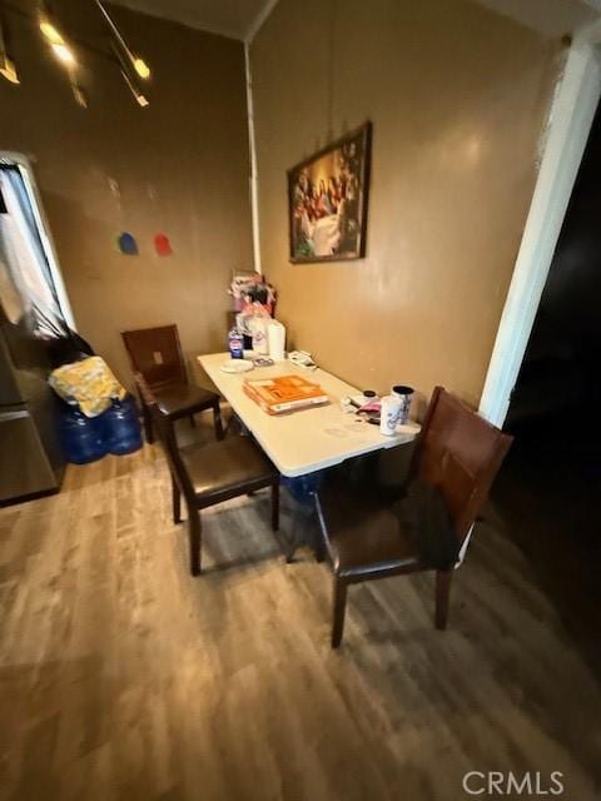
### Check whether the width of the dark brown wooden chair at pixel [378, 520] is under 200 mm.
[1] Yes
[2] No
[2] No

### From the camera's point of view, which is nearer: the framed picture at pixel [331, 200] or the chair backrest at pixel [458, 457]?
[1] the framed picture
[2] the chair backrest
[2] the chair backrest

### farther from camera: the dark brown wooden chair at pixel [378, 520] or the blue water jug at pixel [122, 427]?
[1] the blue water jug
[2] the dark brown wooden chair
[1] the blue water jug

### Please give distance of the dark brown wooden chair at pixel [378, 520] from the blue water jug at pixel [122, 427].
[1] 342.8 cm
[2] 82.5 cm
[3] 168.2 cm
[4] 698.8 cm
[3] 168.2 cm

